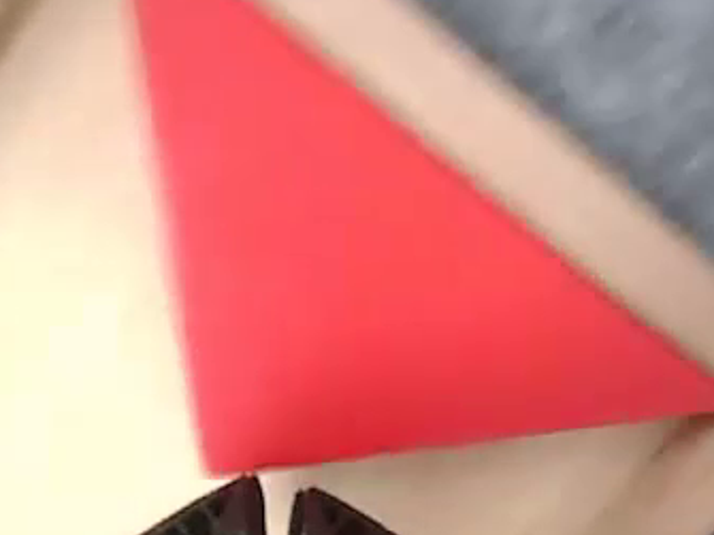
Please tell me the depth of the spot at pixel (286, 397) as seen from the camera.
A: 5.4 centimeters B: 3.6 centimeters C: 12.2 centimeters D: 8.1 centimeters
C
Say whether the spot at pixel (24, 282) is located less than 30 centimeters from the camera that shot this.
A: Yes B: No
A
how far is it the spot at pixel (24, 282) to the spot at pixel (286, 397)
A: 7.1 centimeters B: 3.8 centimeters
B
